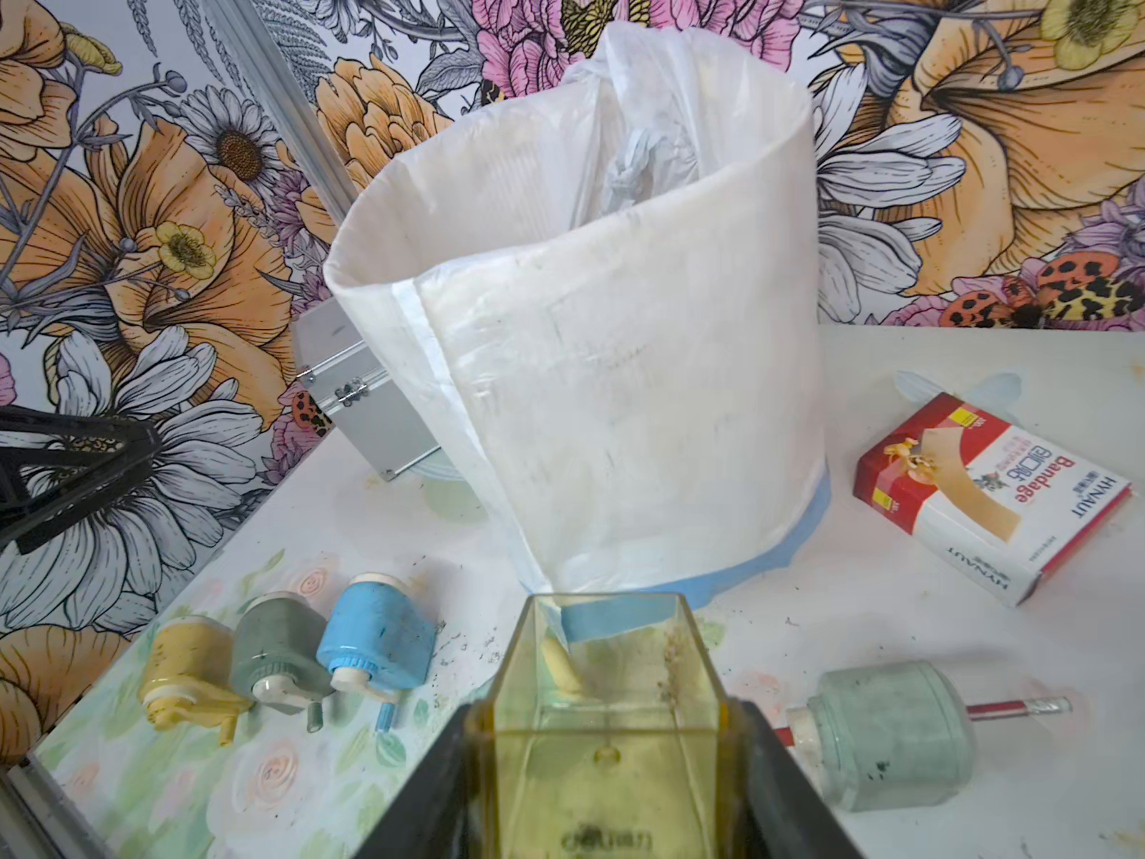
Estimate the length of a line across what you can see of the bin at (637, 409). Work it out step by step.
Real span ≈ 34.9 cm
Edges: (511, 98), (794, 554)
Span in the image = √((794 − 511)² + (554 − 98)²) = 537 px
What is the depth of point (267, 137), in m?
0.631
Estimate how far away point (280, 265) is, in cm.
66.2
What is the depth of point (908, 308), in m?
0.528
